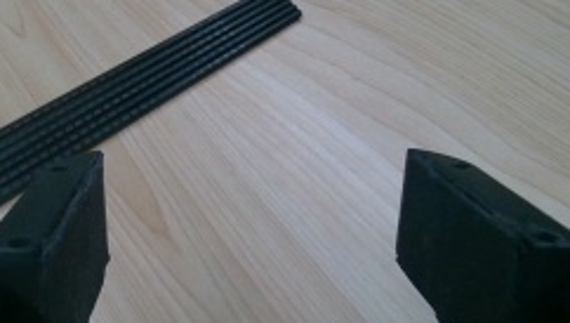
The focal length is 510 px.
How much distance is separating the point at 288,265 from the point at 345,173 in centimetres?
4.6

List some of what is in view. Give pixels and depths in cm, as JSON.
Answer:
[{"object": "strip", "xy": [64, 133], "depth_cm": 21.6}]

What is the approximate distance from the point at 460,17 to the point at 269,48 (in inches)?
3.76

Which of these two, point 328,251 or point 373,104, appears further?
point 373,104

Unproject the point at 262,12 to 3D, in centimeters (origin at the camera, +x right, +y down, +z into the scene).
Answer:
(-1.2, -7.6, 26.0)

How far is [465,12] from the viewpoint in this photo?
26.7 centimetres

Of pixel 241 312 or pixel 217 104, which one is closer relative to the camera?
pixel 241 312

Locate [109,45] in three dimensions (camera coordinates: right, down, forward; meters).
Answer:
(-0.089, -0.058, 0.248)

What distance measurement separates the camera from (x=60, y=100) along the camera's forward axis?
225mm

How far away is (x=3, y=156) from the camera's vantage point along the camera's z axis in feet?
0.681

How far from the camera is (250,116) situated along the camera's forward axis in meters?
0.228

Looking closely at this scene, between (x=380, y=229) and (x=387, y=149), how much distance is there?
1.46 inches

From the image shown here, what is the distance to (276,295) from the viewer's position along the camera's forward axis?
0.607 feet

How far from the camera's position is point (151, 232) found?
0.642ft

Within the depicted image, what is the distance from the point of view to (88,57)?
24.4cm

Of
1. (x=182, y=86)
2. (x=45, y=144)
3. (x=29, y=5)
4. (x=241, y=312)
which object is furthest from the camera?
(x=29, y=5)

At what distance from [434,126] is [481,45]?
5.6 centimetres

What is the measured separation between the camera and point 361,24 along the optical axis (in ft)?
0.854
